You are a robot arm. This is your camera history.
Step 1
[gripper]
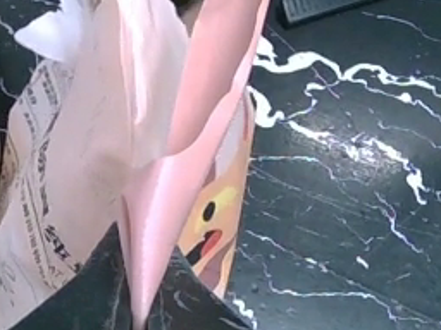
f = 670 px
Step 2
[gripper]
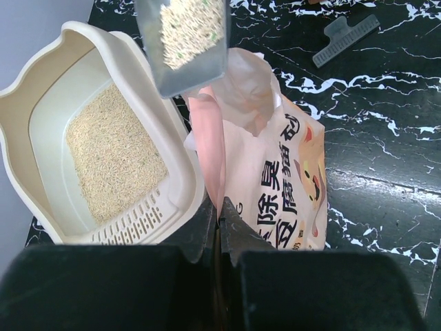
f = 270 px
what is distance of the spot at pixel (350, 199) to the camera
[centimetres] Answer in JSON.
{"result_cm": 36}
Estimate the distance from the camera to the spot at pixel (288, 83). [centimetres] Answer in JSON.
{"result_cm": 41}
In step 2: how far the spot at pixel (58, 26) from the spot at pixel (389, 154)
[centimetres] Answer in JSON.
{"result_cm": 64}
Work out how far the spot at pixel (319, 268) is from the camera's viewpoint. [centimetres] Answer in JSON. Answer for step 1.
{"result_cm": 40}
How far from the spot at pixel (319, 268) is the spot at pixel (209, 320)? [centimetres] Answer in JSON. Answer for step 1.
{"result_cm": 32}
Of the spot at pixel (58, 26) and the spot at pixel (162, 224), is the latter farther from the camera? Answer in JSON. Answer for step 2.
{"result": false}
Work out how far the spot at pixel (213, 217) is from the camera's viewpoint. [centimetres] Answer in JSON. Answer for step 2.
{"result_cm": 11}
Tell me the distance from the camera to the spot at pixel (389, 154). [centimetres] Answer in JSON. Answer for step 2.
{"result_cm": 35}
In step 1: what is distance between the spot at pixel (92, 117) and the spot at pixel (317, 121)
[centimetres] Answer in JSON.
{"result_cm": 30}
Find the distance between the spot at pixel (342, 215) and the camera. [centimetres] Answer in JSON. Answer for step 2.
{"result_cm": 36}
